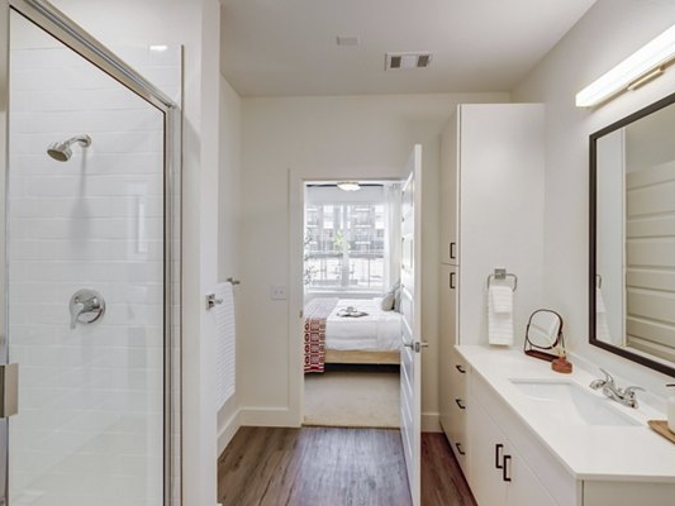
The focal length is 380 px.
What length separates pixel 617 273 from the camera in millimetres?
1679

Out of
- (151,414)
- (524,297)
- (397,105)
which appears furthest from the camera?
(397,105)

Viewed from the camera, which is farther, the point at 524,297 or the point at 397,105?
the point at 397,105

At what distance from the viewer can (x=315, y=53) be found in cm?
237

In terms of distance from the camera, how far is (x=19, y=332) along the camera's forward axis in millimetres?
1343

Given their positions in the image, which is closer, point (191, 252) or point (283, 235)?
point (191, 252)

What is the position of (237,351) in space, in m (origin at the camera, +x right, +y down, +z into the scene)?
(-0.80, 0.79, 3.08)

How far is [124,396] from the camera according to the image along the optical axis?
1709 millimetres

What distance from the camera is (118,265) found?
1692 mm

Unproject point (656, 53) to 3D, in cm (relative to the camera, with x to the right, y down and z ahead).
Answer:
(117, -73, 139)

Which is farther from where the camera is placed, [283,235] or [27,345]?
[283,235]

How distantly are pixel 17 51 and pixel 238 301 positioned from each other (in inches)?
86.9

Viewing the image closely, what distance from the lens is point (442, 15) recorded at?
77.4 inches

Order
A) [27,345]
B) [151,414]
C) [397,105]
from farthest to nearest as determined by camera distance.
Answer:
[397,105]
[151,414]
[27,345]

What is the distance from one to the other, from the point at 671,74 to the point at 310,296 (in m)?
5.63

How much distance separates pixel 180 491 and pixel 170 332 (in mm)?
720

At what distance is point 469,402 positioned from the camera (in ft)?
7.09

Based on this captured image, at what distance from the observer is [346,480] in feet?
7.71

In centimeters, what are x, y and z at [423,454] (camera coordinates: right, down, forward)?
(60, 140, 266)

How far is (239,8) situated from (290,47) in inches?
16.8

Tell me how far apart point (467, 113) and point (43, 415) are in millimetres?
2660

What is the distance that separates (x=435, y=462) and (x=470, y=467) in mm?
467

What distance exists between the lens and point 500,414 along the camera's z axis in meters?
1.67
